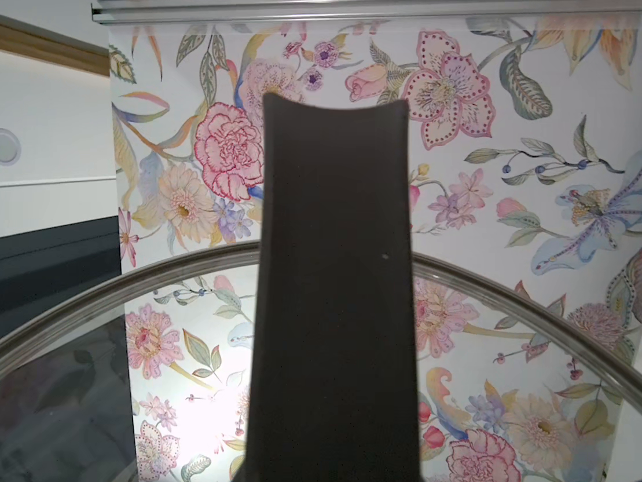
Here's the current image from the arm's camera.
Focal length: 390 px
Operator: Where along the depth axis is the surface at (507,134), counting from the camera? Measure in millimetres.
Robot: It's about 600 millimetres away.
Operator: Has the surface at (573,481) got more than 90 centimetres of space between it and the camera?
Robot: no
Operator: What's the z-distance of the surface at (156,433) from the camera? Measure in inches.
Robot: Around 36.0 inches.
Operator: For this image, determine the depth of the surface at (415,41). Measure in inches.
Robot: Depth: 24.2 inches.
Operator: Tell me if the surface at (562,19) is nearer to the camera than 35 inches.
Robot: yes
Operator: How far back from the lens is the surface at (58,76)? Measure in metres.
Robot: Roughly 1.869 metres.
